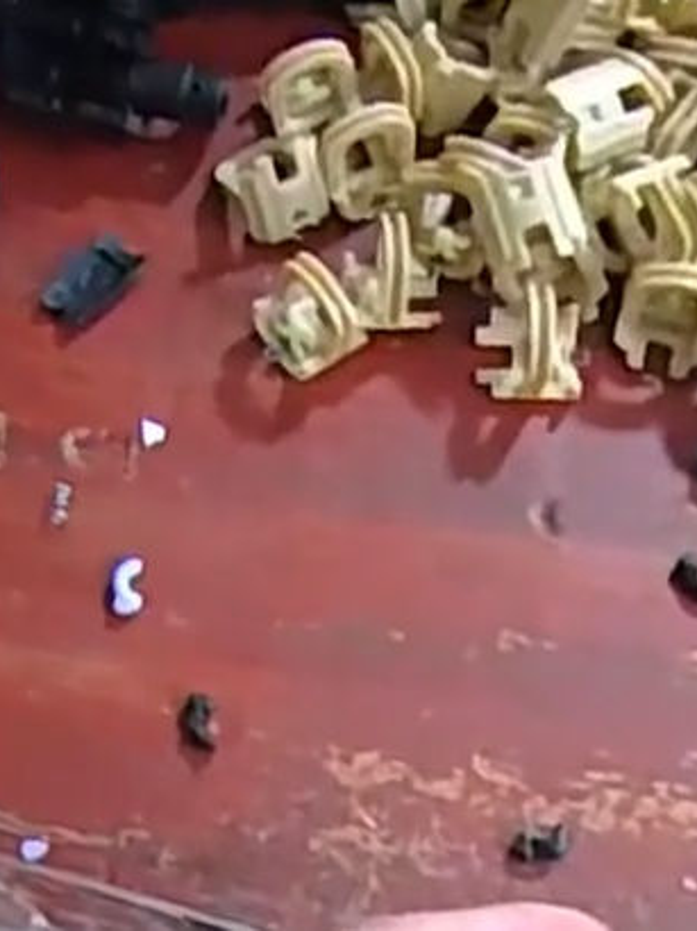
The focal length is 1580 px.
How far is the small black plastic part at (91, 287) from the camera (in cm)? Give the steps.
Endpoints: (119, 240), (58, 323)
Real size ≈ 2.3 cm
Apparent size = √((119 − 58)² + (323 − 240)²) = 103 px
Depth = focal length × real size / apparent size = 1580 × 2.3 / 103 = 35.3 cm
